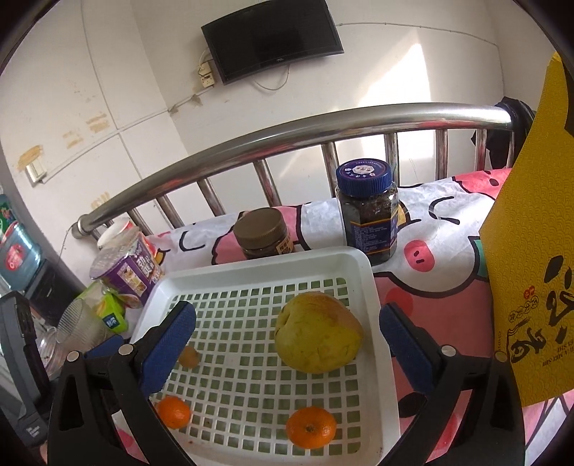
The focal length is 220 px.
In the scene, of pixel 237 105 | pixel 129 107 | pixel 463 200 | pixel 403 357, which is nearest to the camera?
pixel 403 357

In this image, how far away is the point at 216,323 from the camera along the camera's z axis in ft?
0.831

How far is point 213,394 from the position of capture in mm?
180

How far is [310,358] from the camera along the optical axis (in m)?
0.148

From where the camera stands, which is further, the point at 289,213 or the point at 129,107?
the point at 129,107

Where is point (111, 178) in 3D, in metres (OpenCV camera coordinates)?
(-0.846, -0.297, 0.795)

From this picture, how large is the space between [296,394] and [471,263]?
0.859 ft

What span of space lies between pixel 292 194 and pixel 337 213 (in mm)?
1315

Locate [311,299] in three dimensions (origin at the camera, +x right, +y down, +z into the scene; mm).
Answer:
(21, 48, 173)

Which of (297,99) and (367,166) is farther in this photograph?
(297,99)

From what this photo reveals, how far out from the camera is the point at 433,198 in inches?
12.76

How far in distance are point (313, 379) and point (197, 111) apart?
159.1 centimetres

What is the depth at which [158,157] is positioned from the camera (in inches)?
45.06

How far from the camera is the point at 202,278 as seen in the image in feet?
0.972

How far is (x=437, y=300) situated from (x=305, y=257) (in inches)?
6.62

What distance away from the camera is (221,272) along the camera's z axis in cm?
28.6

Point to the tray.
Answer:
(362, 258)

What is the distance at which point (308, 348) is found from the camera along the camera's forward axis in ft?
0.484

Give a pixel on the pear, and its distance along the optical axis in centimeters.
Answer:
[318,332], 15.0 centimeters
